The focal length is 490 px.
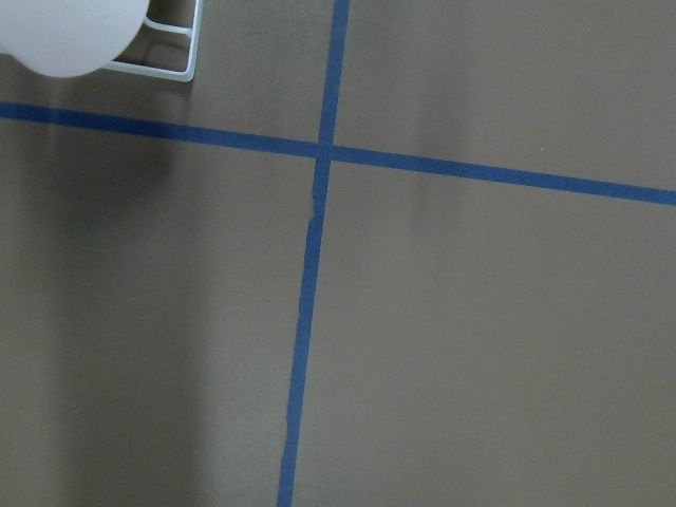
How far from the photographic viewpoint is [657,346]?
0.358m

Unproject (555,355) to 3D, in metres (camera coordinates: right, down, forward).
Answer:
(0.154, 0.074, 0.349)

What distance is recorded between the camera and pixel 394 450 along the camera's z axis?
0.339 m

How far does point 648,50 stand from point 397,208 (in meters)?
0.212

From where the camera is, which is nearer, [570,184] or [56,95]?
[56,95]

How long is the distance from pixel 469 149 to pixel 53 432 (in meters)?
0.330

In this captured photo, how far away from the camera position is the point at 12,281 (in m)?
0.303

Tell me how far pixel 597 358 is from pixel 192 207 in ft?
0.992

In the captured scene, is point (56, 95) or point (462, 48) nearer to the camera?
point (56, 95)

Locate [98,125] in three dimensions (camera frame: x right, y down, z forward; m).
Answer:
(-0.150, -0.079, 0.304)

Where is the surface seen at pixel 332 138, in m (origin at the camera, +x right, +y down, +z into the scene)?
(-0.005, -0.074, 0.321)

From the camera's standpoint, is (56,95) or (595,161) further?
(595,161)

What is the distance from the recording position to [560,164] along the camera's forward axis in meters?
0.341

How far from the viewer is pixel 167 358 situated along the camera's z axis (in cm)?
31.7

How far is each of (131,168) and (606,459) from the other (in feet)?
1.281

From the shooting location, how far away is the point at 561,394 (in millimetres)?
351

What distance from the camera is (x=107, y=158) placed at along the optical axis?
306 mm

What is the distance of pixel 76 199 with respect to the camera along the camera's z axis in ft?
1.001

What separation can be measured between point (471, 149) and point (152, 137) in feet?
0.687

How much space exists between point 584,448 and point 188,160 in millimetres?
344

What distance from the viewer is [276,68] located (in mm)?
314
